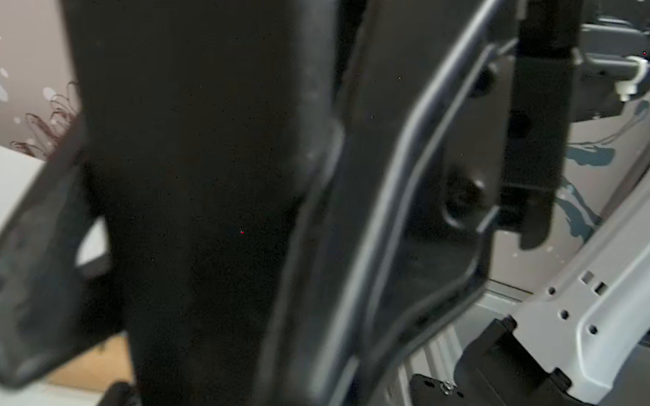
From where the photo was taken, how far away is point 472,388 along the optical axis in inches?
17.82

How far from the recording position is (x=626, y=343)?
1.335 ft

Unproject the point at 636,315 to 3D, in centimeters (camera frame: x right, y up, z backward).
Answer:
(20.5, -6.6, -40.0)

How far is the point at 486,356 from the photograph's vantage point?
1.468 feet

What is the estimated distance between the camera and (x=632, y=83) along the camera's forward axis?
0.21 metres

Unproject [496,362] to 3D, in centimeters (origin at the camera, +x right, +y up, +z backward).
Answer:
(12.6, -11.0, -44.3)

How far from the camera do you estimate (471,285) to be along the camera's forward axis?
94 millimetres

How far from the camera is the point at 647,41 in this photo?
0.695 ft

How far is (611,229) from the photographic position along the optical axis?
1.362 feet

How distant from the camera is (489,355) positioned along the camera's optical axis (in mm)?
446

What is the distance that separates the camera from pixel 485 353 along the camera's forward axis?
44.9cm

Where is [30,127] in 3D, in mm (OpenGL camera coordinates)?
(-421, 98, -659)
